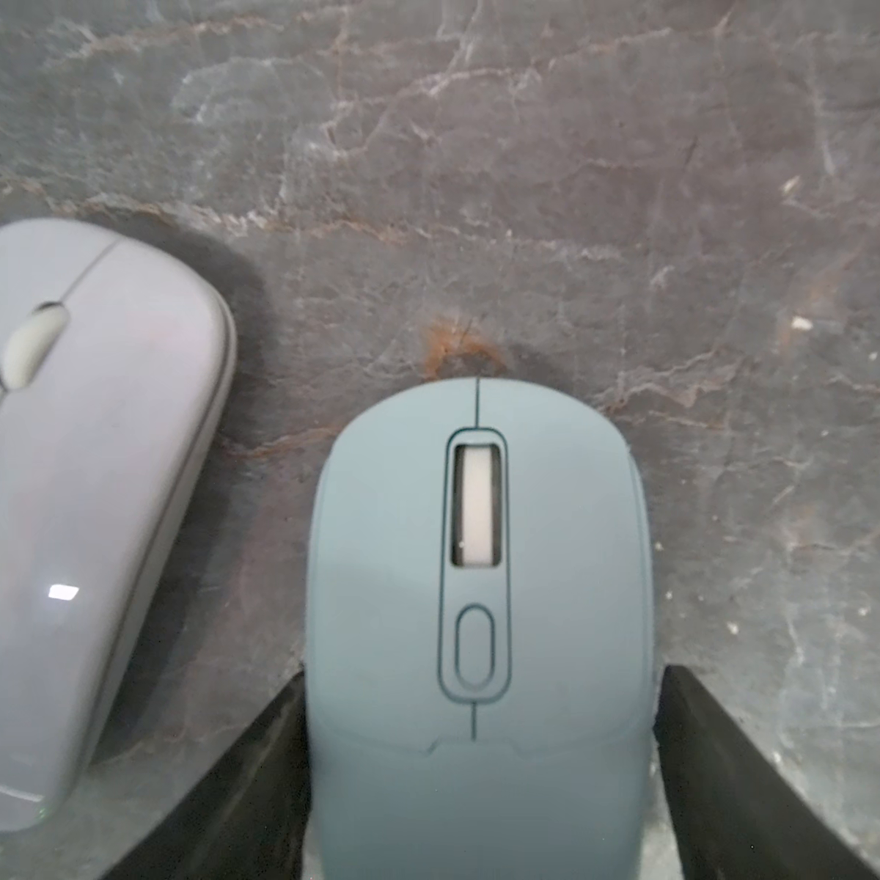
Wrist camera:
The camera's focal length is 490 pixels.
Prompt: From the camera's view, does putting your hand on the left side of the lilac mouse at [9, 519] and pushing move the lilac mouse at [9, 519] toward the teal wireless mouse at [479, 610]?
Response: Yes.

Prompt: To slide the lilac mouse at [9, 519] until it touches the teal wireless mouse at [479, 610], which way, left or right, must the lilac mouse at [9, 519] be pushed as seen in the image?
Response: Right.

